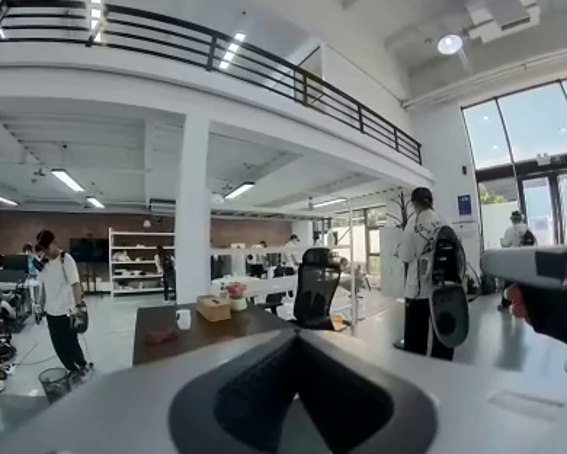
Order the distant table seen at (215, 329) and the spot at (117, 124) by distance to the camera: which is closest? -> the distant table seen at (215, 329)
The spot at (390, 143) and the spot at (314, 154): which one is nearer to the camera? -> the spot at (314, 154)
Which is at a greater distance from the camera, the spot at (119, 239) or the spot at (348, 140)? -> the spot at (119, 239)
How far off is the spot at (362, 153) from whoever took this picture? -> about 2.99 m
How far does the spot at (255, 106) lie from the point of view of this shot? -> about 2.04 m
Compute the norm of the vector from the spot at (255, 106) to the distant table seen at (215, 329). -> about 1.99 m
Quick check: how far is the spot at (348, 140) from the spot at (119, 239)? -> about 5.63 m
